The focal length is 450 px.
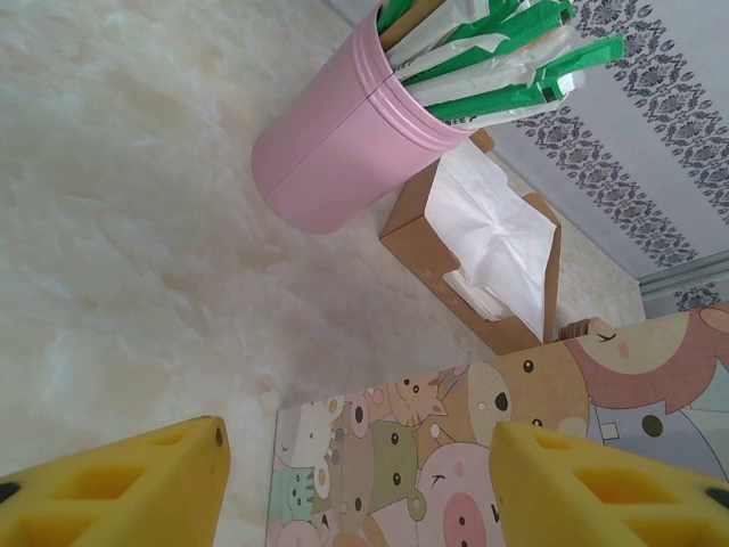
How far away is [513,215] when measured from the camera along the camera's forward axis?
54.0 centimetres

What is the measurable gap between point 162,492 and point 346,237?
0.354 metres

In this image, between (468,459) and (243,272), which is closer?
(468,459)

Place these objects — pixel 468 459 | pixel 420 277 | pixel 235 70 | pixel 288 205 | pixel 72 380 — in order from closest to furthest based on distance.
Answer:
pixel 468 459 < pixel 72 380 < pixel 288 205 < pixel 235 70 < pixel 420 277

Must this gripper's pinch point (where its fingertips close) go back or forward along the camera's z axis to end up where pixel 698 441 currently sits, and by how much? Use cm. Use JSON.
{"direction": "forward", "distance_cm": 2.8}

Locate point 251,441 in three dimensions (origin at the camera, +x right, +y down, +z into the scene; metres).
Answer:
(-0.069, 0.107, 0.292)

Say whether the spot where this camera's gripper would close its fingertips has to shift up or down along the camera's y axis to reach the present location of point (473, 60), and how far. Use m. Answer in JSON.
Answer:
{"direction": "up", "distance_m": 0.148}

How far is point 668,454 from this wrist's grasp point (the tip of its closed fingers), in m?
0.095

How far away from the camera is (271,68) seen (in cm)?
42.5

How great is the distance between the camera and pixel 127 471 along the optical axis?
7.1 centimetres

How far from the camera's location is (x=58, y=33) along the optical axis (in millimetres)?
303

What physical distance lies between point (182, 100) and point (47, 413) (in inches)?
9.50

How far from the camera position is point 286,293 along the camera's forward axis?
34.9cm

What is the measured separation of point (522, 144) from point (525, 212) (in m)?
0.187

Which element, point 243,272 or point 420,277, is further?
point 420,277

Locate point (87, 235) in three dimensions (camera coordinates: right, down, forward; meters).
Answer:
(-0.165, -0.026, 0.271)

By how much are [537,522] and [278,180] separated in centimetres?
31.2

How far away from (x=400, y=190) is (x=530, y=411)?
354 mm

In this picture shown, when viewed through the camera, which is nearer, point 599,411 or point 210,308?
point 599,411

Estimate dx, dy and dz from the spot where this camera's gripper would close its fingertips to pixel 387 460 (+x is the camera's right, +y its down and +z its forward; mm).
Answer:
(14, 53, 119)

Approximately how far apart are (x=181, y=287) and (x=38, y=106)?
143 mm

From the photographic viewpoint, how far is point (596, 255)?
794 millimetres

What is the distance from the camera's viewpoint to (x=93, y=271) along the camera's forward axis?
26.7cm

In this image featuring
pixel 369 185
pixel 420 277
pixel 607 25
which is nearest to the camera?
pixel 369 185

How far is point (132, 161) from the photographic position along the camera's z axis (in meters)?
0.306

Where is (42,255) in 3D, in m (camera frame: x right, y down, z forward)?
(-0.179, -0.012, 0.252)

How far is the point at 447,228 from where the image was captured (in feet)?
1.440
